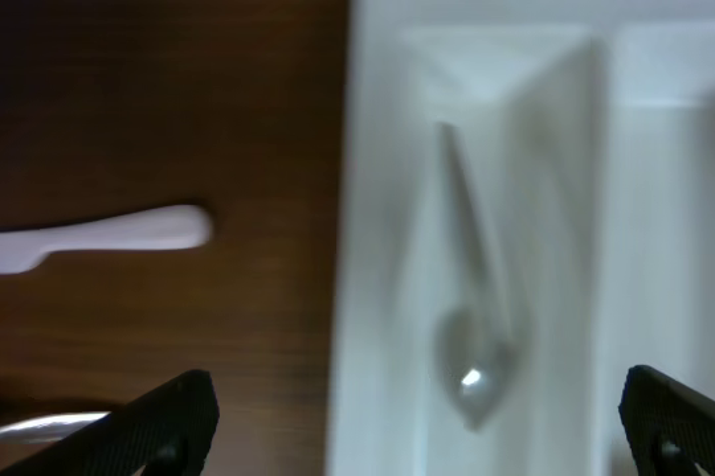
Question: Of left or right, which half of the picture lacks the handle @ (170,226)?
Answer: right

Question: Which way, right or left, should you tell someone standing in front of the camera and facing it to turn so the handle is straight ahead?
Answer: right

